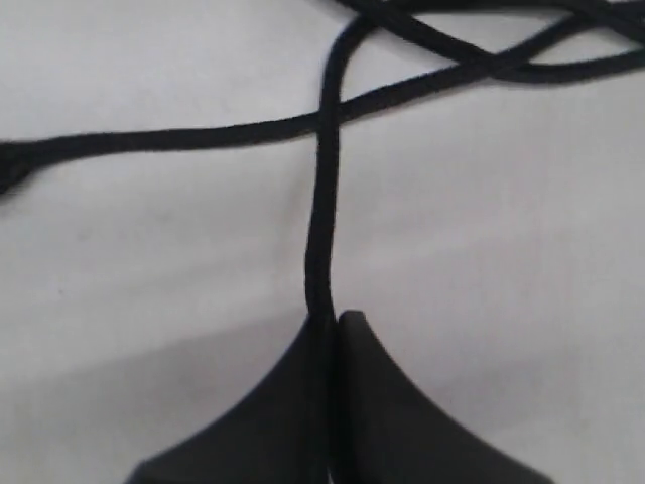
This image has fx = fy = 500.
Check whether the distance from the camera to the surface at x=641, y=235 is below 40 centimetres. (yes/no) Yes.
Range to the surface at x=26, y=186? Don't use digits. Fifteen centimetres.
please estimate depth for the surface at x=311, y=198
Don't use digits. Sixteen centimetres.
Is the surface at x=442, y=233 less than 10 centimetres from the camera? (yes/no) No.
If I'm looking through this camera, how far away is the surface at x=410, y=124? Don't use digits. Seventeen centimetres.
